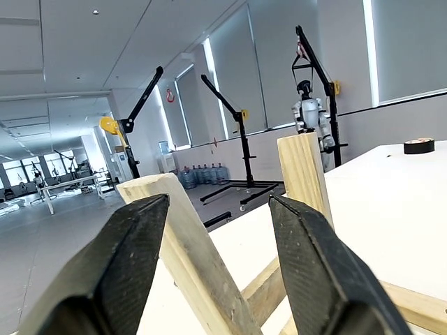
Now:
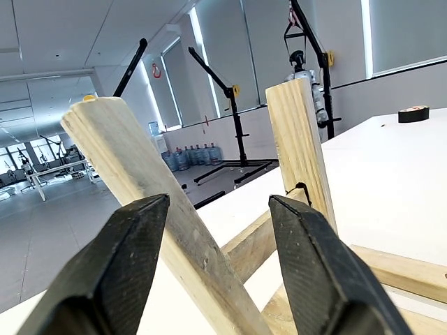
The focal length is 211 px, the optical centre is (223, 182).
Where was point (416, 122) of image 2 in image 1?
[421, 154]
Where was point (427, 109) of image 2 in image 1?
[432, 141]
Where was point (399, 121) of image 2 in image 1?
[405, 152]
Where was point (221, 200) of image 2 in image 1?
[229, 226]
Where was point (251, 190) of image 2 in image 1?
[259, 218]
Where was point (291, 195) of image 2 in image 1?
hidden
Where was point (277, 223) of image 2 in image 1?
on the gripper
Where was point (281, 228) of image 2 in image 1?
on the gripper
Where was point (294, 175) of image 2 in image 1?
hidden
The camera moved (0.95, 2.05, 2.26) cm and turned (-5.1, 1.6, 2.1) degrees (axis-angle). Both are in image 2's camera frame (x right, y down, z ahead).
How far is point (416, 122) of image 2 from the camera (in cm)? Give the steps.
In image 1: (421, 154)
Lens distortion: small
With the camera's turn undone = (421, 154) rotated by (5.1, -1.6, -2.1) degrees = (412, 128)
Disparity in y = 128 - 122 = 6 px, too small to triangulate
Depth by eye ≈ 87.6 cm
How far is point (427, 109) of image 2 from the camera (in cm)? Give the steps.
In image 1: (432, 141)
Lens distortion: small
With the camera's turn undone = (432, 141) rotated by (5.1, -1.6, -2.1) degrees = (423, 115)
Disparity in y = 115 - 109 = 6 px, too small to triangulate
Depth by eye ≈ 86.2 cm
